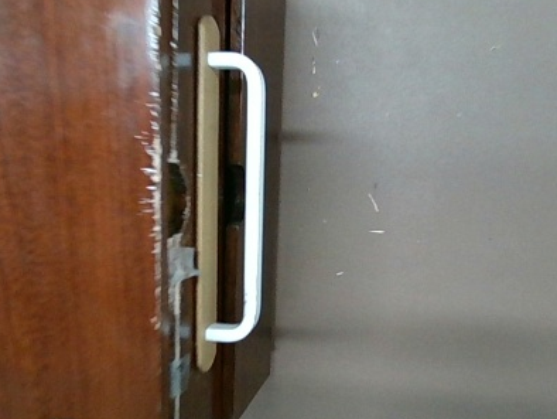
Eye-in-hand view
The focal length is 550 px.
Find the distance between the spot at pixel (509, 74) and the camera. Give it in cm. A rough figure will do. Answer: Roughly 42 cm from the viewpoint.
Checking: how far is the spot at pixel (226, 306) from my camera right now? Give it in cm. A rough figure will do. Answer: 35 cm from the camera.
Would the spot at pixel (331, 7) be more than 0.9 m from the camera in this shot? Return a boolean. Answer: False
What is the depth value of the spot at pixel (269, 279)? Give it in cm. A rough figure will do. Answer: Its depth is about 47 cm.
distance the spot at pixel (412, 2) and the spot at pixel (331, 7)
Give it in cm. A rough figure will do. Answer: approx 6 cm
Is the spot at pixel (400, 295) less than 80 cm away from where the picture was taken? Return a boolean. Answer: True
